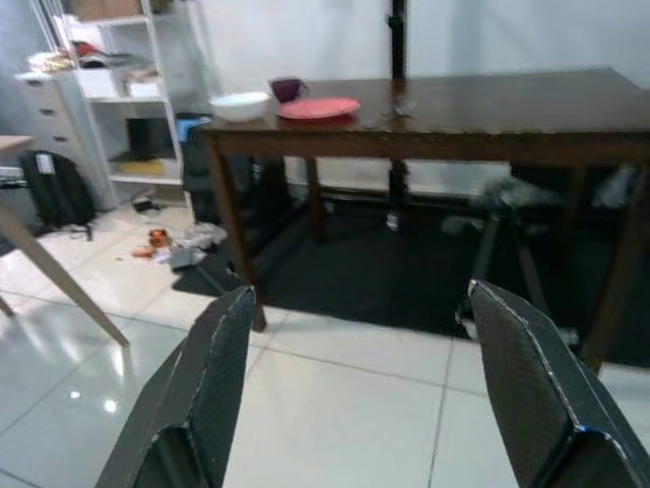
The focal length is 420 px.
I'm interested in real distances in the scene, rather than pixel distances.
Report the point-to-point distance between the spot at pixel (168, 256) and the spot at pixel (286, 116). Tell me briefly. It's about 107.7 centimeters.
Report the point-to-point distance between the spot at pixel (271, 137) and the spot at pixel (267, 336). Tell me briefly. It's about 64.8 centimeters.
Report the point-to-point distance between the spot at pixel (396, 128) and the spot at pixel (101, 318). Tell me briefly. It's about 105.5 centimeters.
